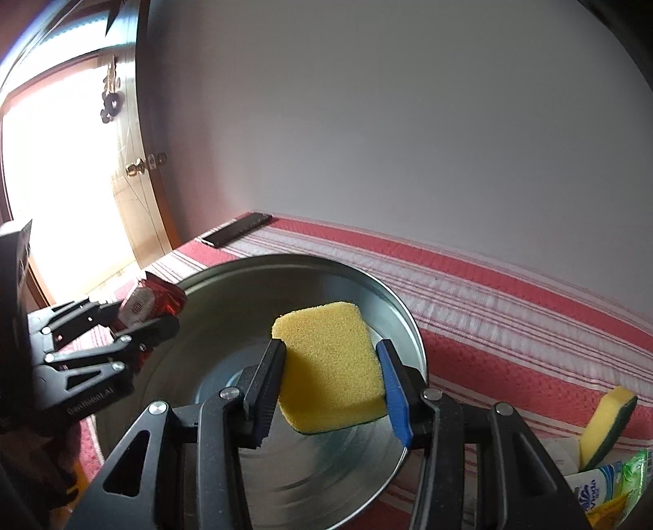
(1) Estimate the distance between the camera and the large round metal tray at 229,294. I need it in centimeters.
Solution: about 24.6 cm
(2) Which object, the black phone at 239,229 or the yellow sponge at 331,359, has more distance to the camera?
Solution: the black phone
(3) need distance the yellow sponge at 331,359 to the black phone at 239,229
I need it in centimeters.
Solution: about 43.1 cm
